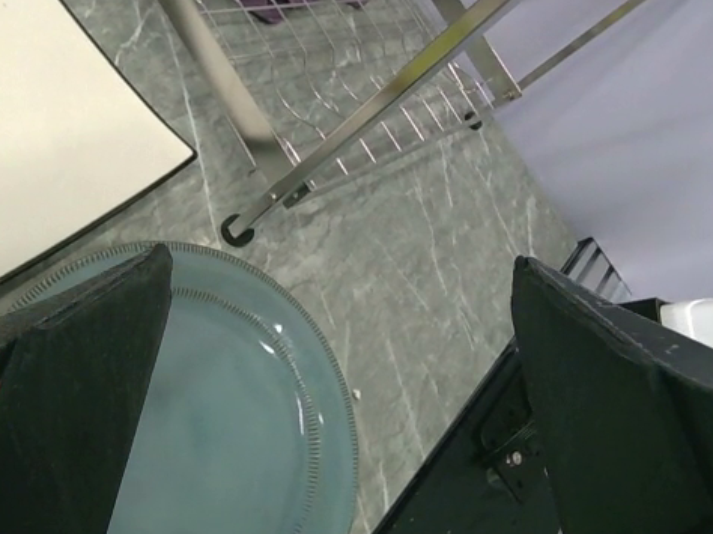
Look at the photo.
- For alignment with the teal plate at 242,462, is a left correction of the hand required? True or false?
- True
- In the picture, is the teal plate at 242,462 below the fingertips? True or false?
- True.
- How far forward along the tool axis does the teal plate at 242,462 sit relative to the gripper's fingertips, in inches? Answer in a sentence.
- In the pointing direction, the distance still to close between the jaws and the teal plate at 242,462 is 0.6 inches.
